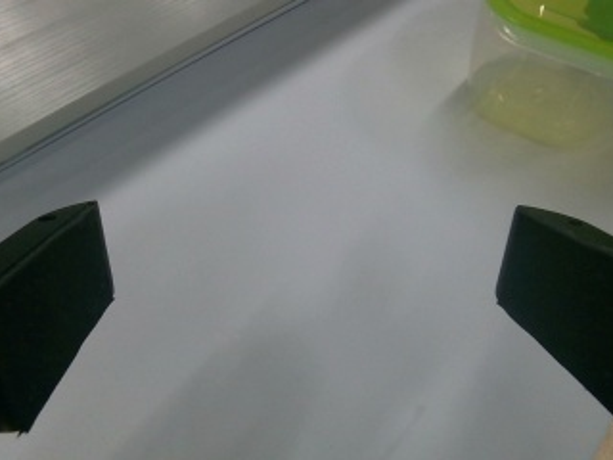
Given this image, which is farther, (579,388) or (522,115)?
(522,115)

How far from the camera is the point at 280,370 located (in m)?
0.141

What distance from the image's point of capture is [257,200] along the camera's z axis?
182 mm

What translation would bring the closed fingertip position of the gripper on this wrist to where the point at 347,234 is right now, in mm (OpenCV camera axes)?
(15, 0, 63)

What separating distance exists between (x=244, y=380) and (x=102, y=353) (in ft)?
0.166

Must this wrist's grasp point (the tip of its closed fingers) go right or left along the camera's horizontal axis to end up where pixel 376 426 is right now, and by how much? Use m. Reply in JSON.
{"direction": "right", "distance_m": 0.021}

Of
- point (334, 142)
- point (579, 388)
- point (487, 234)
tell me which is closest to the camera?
point (579, 388)

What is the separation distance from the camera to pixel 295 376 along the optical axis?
140 millimetres

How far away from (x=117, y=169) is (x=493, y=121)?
0.188m

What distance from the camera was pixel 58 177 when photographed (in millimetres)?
181

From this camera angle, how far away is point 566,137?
0.216 metres

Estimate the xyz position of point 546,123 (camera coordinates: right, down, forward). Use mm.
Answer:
(119, -53, 215)

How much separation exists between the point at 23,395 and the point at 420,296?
13.2cm

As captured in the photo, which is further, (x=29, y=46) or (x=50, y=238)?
(x=29, y=46)

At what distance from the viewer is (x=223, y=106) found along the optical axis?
21.5 centimetres

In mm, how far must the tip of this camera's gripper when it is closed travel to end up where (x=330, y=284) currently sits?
53

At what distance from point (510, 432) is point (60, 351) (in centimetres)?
13.4

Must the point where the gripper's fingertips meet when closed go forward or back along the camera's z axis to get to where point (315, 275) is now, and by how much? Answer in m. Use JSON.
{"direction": "forward", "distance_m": 0.051}

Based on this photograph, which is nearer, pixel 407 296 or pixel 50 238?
pixel 50 238

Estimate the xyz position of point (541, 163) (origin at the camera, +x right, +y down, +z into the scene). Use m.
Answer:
(0.112, -0.032, 0.206)

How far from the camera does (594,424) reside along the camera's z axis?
0.140 m

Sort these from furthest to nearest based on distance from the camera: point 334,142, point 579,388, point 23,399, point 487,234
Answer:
point 334,142 > point 487,234 > point 579,388 > point 23,399

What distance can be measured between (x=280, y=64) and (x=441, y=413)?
192 mm

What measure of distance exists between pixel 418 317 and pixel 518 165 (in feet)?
0.324

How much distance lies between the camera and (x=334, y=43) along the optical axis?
0.250 metres

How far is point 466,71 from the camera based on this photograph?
0.798 ft

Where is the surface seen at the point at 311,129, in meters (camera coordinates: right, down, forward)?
(0.002, -0.050, 0.209)
